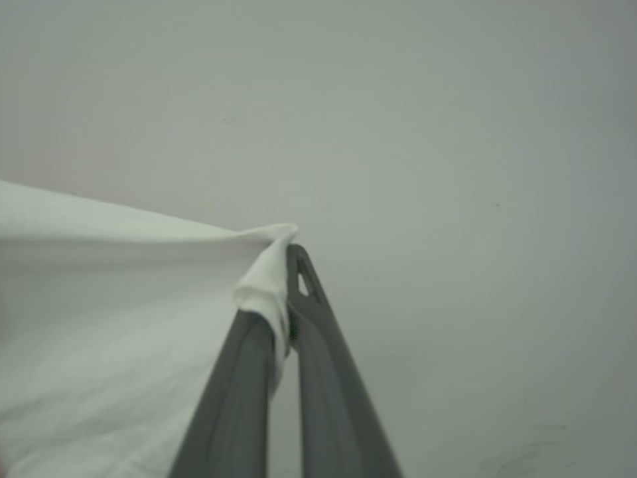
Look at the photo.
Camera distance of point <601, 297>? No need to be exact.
33 centimeters
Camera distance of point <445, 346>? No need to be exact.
31 centimeters
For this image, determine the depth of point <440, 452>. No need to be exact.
35 centimeters
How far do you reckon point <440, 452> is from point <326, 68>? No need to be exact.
39 centimeters
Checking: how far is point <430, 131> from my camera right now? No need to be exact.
26 centimeters
